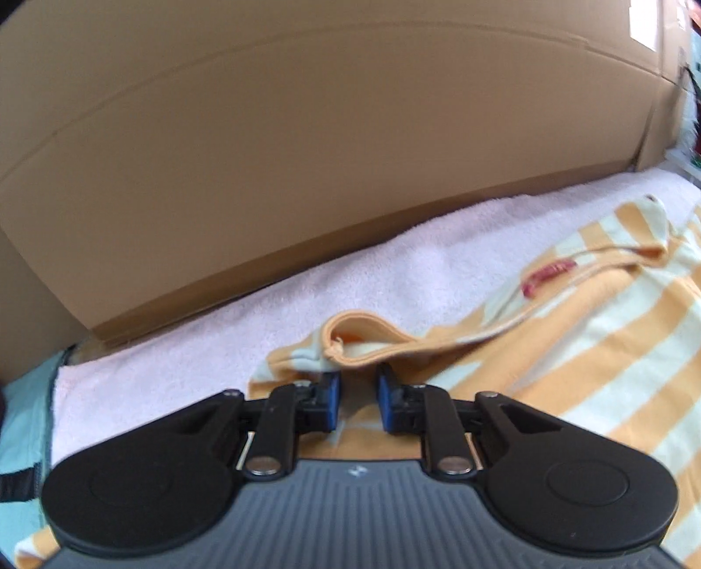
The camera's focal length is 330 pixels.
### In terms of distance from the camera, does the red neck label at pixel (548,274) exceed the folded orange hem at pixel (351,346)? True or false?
True.

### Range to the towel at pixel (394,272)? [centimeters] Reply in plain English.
Depth: 19.5 centimetres.

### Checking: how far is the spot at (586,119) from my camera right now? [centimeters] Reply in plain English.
Roughly 23.3 centimetres from the viewpoint.

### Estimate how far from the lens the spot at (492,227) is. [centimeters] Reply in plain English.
It's 22.1 centimetres away.

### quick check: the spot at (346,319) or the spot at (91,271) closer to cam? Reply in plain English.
The spot at (346,319) sits closer.

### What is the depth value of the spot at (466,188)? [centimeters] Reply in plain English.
I'd say 25.1 centimetres.

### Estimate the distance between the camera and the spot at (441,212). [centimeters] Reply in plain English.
It's roughly 25.7 centimetres from the lens.

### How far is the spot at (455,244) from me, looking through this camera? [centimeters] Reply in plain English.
20.8 centimetres or so.

